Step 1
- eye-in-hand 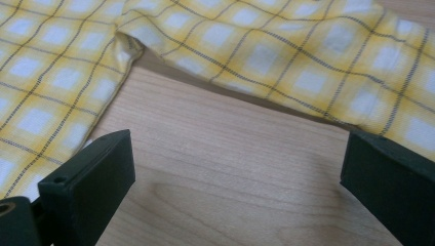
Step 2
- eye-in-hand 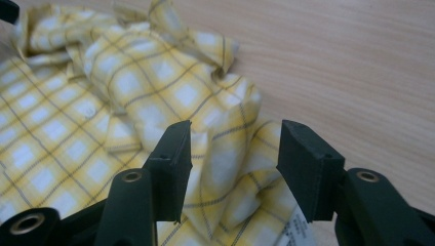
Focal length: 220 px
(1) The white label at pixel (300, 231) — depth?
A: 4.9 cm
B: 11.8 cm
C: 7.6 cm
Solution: B
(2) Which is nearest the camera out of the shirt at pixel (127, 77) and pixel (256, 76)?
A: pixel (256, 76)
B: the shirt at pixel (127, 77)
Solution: B
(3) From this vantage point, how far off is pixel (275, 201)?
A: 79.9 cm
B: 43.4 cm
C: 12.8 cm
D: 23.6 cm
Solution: C
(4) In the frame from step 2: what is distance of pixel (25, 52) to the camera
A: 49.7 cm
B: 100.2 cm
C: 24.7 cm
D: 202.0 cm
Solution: C
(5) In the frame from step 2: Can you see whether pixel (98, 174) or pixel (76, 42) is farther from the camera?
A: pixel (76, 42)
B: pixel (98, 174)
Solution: A
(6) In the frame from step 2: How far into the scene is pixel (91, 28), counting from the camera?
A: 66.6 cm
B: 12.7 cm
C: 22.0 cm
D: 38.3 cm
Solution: C
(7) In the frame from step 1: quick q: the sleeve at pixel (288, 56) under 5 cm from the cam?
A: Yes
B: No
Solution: B
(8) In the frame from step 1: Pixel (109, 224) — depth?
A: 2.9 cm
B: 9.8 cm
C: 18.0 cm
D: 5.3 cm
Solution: B
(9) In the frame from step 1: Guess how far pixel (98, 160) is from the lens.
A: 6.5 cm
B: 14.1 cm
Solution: A
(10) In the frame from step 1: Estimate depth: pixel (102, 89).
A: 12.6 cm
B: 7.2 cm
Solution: A
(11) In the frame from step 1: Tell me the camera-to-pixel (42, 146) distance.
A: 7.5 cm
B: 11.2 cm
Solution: B
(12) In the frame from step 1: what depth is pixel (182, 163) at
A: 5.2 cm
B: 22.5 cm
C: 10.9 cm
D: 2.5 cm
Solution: C
